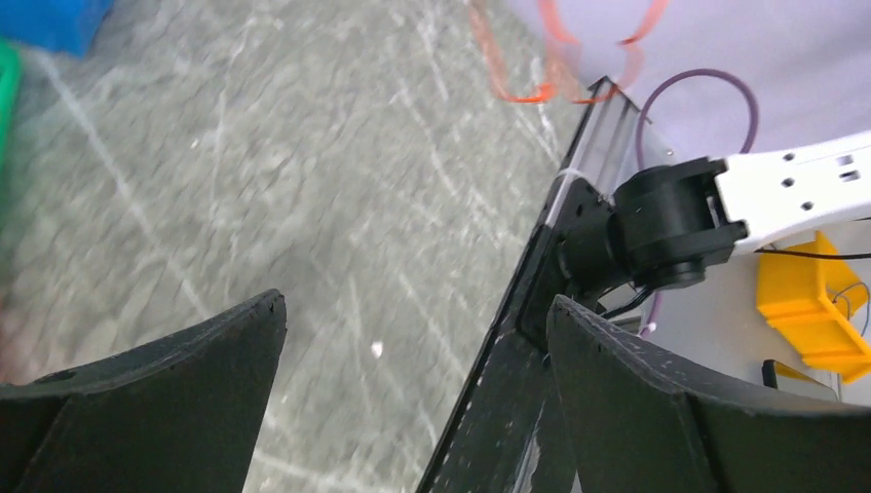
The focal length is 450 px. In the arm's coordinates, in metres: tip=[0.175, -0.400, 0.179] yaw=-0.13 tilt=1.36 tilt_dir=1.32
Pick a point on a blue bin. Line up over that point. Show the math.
Blue bin: at (55, 25)
Going straight down, the gripper lands at: (295, 370)
Gap right in the picture ≈ -0.162 m
Gap up in the picture ≈ 0.157 m
Picture right, in the arm's axes = (cos(yaw), sin(yaw)) = (cos(-0.13), sin(-0.13)) = (0.992, -0.130)
Picture up, in the arm's axes = (-sin(yaw), cos(yaw)) = (0.130, 0.992)
Move = gap right × picture right + gap up × picture up = -0.162 × (0.992, -0.130) + 0.157 × (0.130, 0.992) = (-0.140, 0.177) m
Target = tip + move = (0.175, -0.400) + (-0.140, 0.177) = (0.035, -0.223) m
Length of the move = √((-0.140)² + 0.177²) = 0.226 m
Lined up before moving (within 0.02 m)? 0.226 ≥ 0.02, so no
